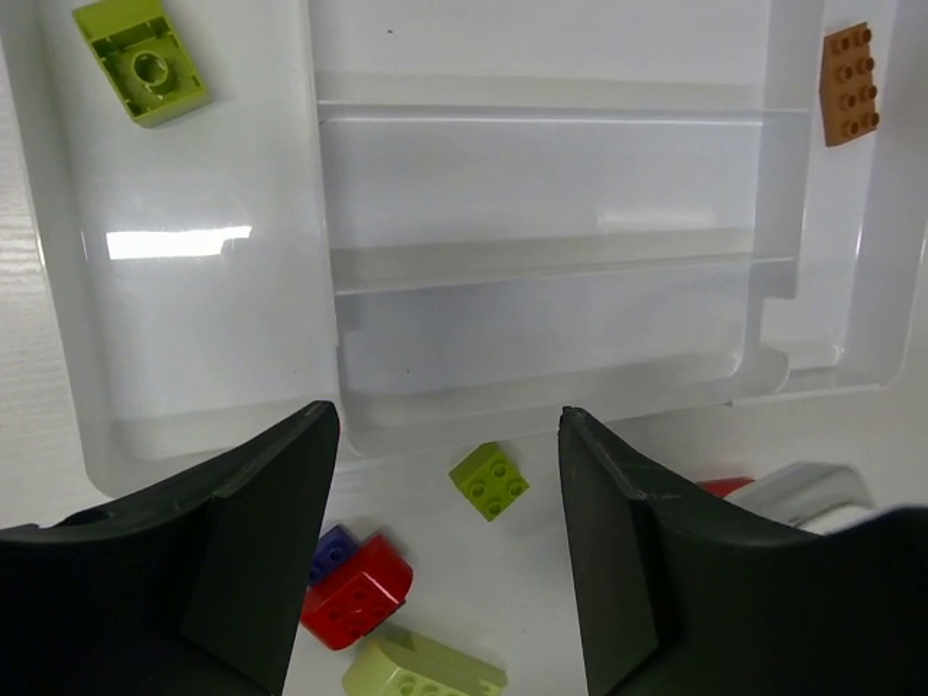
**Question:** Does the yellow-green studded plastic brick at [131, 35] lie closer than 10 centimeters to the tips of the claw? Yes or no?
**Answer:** No.

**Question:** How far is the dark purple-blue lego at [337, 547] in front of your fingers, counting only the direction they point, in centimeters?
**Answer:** 3.1 centimeters or so.

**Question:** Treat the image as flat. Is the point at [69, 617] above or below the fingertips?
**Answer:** The point at [69, 617] appears below the fingertips in the image.

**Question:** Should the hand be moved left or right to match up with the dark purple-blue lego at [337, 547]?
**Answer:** Left, as far as I can tell.

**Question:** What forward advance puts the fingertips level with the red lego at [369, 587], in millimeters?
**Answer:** Approx. 12 millimeters.

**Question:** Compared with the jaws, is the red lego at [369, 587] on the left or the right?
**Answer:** From what I can see, left.

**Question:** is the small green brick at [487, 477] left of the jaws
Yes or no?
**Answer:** No.

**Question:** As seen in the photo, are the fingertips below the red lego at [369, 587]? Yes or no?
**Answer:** No.

